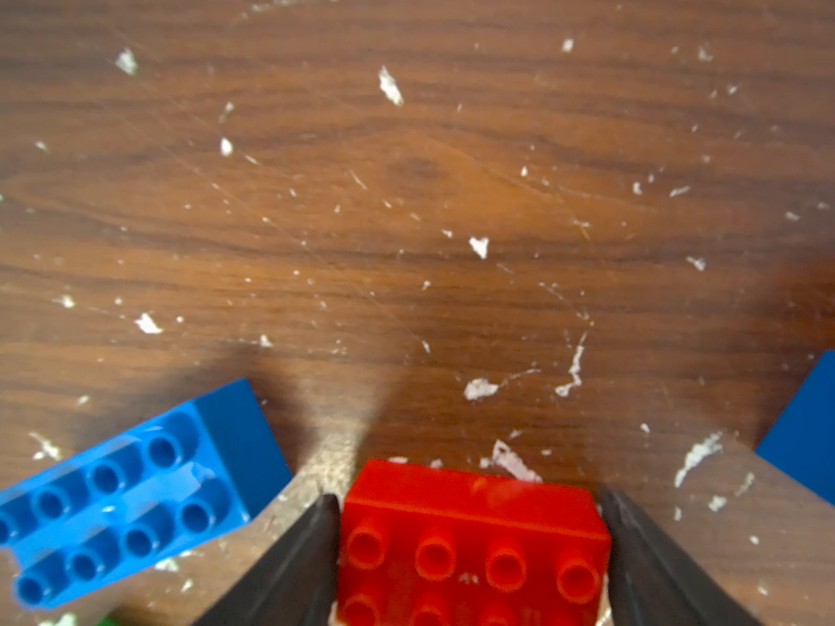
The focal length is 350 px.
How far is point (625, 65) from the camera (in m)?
0.087
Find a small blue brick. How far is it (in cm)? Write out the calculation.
Position in the image: (177, 481)
Edges: (106, 441), (162, 559)
Apparent size = √((162 − 106)² + (559 − 441)²) = 131 px
Physical size ≈ 2.9 cm
Depth = focal length × physical size ÷ apparent size = 350 × 2.9 ÷ 131 = 7.7 cm
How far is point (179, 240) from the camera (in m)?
0.098
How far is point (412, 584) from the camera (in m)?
0.082
